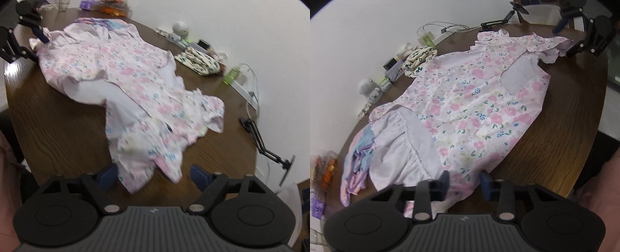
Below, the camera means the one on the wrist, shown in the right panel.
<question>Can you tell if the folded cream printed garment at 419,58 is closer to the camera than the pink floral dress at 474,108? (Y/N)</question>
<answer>N</answer>
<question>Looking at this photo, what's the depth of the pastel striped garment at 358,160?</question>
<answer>12.6 in</answer>
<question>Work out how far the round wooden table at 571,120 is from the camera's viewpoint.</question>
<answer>5.8 in</answer>
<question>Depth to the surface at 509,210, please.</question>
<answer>2.5 in</answer>
